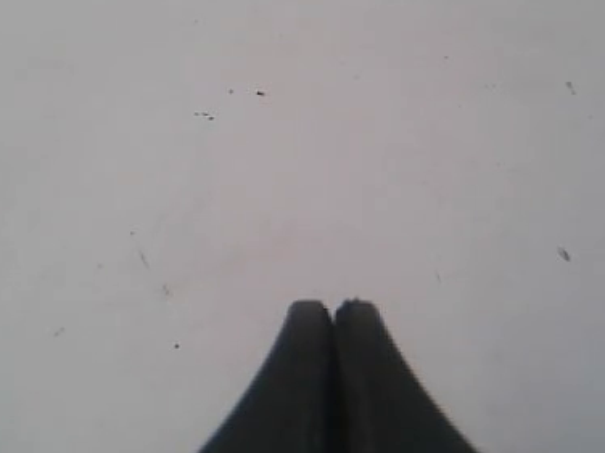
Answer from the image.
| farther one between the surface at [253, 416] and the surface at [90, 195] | the surface at [90, 195] |
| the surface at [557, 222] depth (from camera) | 26.6 centimeters |
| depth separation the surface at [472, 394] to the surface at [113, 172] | 7.0 centimeters |
